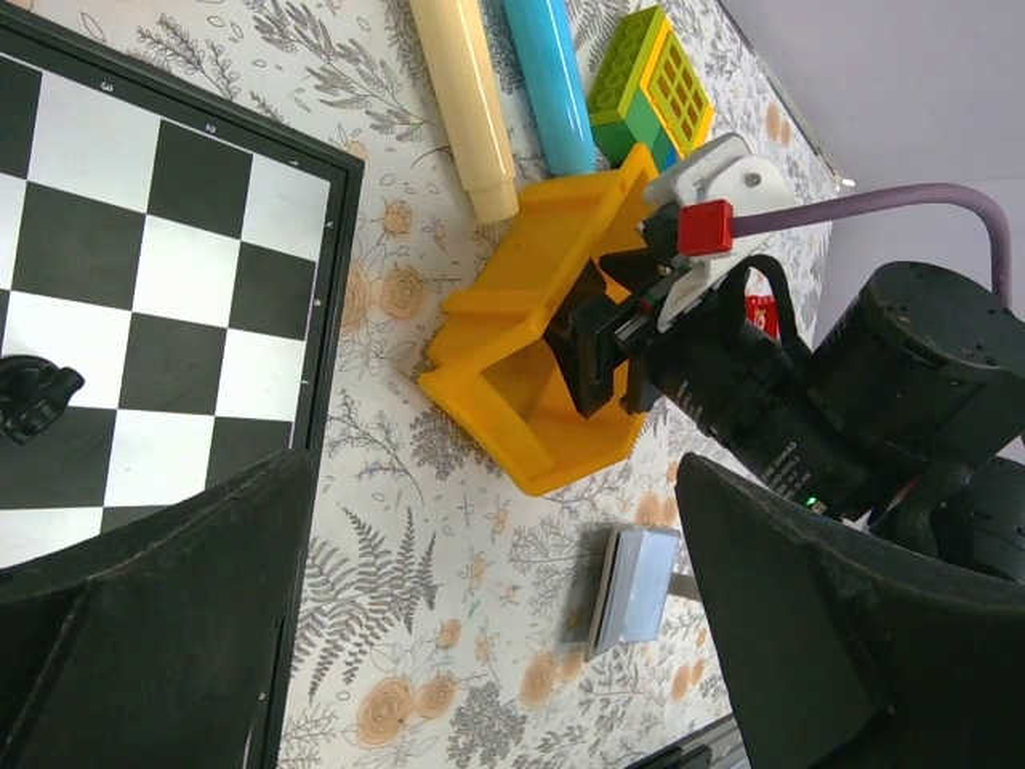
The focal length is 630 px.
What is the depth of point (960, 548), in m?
0.246
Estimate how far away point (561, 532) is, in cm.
46.8
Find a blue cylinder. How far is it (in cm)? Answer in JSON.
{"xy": [538, 23], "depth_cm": 35.3}
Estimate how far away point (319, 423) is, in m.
0.285
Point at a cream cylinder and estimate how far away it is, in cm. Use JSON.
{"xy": [450, 24], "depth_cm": 30.6}
